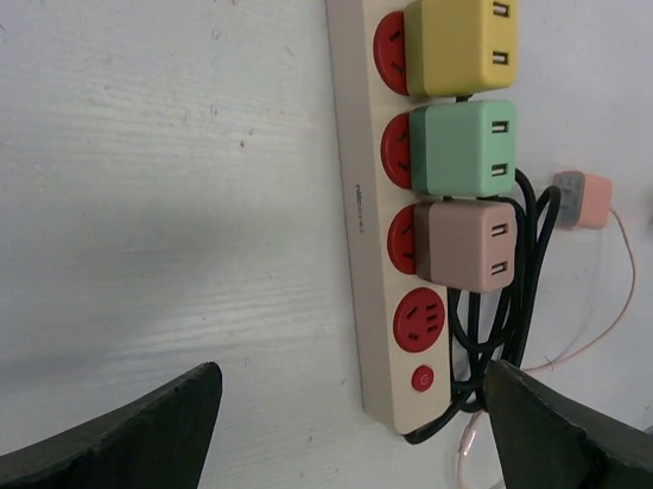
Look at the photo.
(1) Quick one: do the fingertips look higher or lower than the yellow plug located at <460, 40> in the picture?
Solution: Lower.
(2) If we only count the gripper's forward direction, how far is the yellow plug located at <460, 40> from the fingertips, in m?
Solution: About 0.121 m.
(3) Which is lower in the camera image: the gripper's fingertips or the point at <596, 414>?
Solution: The point at <596, 414>.
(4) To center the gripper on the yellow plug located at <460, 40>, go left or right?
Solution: Right.
